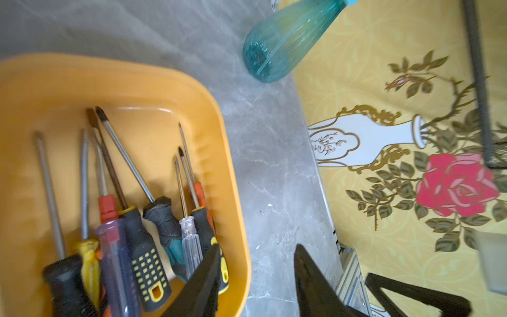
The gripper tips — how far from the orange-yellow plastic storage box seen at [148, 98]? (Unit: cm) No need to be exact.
I estimate 19 centimetres.
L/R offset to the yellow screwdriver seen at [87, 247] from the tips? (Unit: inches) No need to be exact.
That's 6 inches to the left.
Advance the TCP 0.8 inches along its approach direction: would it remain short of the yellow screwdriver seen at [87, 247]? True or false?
true
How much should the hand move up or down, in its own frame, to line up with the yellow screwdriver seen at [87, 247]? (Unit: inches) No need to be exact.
The up/down move of the end effector in its own frame that lines it up with the yellow screwdriver seen at [87, 247] is 2 inches down.
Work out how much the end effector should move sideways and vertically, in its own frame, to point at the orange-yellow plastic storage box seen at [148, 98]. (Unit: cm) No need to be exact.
Go 12 centimetres to the left and 5 centimetres up.
